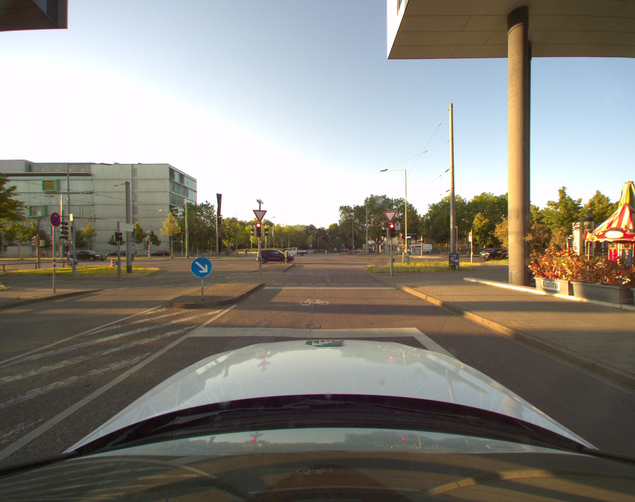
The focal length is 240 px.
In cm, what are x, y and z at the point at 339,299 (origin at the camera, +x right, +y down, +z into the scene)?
(56, 158, 764)

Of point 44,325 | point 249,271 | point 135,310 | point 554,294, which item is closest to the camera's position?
point 44,325

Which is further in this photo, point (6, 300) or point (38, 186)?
point (38, 186)

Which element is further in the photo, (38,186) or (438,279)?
(38,186)

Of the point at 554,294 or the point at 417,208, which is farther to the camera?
the point at 417,208

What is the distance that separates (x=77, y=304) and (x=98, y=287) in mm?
5258

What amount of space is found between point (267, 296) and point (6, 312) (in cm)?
739

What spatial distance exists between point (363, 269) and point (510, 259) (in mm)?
10756

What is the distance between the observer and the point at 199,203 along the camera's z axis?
2864 inches

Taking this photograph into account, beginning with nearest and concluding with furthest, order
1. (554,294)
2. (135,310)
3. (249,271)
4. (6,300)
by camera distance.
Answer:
(135,310) < (554,294) < (6,300) < (249,271)

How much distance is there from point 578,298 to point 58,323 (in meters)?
13.1

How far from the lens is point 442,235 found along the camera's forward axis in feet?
202

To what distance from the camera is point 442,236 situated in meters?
59.8

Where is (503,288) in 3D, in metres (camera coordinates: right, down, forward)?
(6.44, 1.38, 8.45)

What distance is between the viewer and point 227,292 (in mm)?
8334

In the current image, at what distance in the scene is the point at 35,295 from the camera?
29.4 ft

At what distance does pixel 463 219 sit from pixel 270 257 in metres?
56.3

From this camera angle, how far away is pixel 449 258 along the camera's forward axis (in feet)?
55.2

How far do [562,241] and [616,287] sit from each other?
3665 millimetres

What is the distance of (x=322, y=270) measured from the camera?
1783 cm

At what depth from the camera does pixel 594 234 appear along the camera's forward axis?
295 inches

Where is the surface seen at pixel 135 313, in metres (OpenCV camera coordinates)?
(-4.79, 1.63, 6.10)

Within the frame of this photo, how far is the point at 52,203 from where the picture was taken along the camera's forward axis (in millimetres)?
68459
